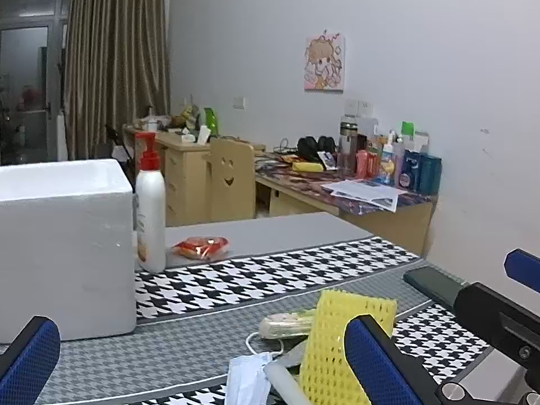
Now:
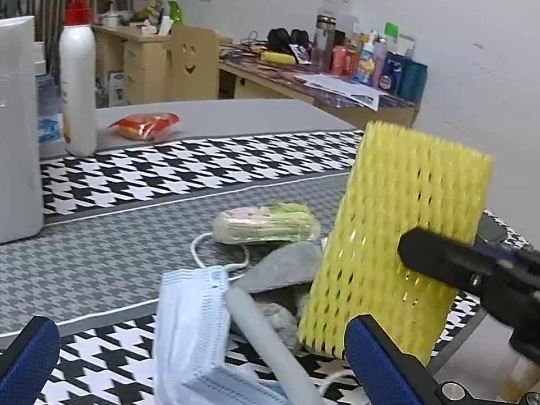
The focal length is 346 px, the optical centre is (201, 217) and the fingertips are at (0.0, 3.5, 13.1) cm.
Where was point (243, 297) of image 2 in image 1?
[280, 369]
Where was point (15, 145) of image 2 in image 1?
[124, 270]
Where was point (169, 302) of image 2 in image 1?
[234, 376]
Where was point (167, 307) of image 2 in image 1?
[234, 379]
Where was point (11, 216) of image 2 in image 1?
[115, 318]
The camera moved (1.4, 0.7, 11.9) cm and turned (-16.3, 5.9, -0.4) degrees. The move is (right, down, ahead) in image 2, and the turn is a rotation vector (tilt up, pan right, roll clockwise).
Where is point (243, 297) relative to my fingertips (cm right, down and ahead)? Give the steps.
In image 1: (280, 369)
Lens distortion: too large to triangulate
Estimated depth ~ 18.1 cm
Right of the camera ~ 2.3 cm
Down from the camera ~ 4.3 cm
Offset = (right, down, depth) - fingertips = (2.3, 4.3, 18.1) - (0.0, 3.5, 13.1) = (2.3, 0.8, 5.0) cm
Between the fingers? no
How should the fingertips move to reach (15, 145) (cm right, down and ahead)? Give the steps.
In image 1: (124, 270)
Lens distortion: too large to triangulate
Estimated depth ~ 20.1 cm
Right of the camera ~ -12.2 cm
Down from the camera ~ -4.8 cm
Offset = (right, down, depth) - fingertips = (-12.2, -4.8, 20.1) - (0.0, 3.5, 13.1) = (-12.2, -8.3, 7.0) cm
Between the fingers? no
